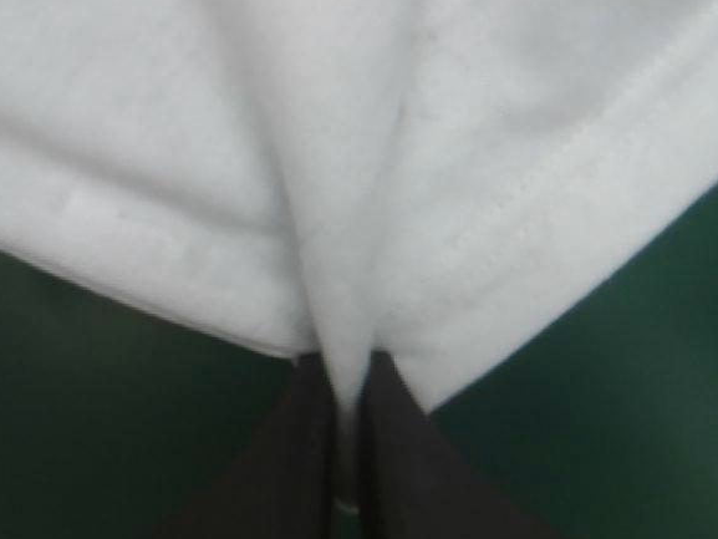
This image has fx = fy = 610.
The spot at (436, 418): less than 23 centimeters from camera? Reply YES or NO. YES.
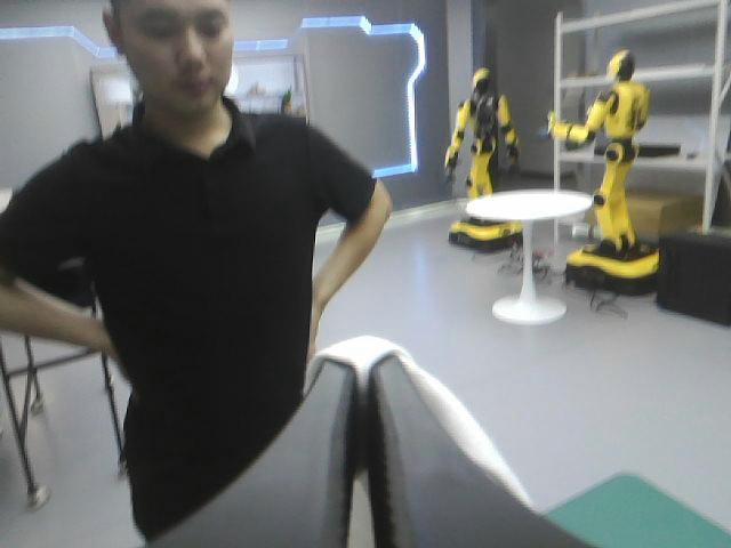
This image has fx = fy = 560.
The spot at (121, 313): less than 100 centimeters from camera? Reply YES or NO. YES.
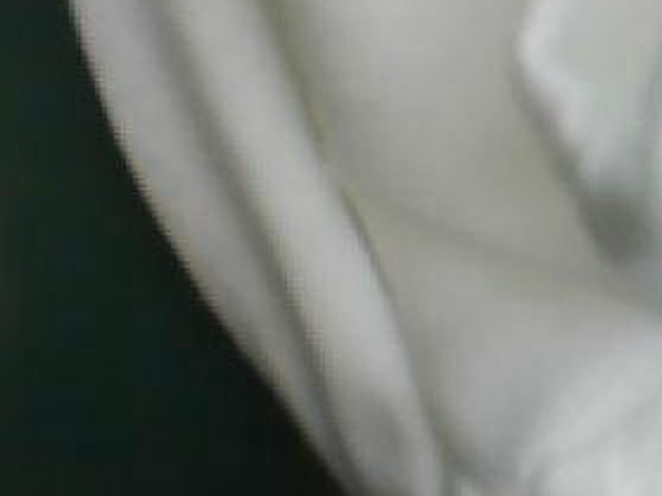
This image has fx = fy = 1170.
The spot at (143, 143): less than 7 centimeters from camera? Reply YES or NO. NO.
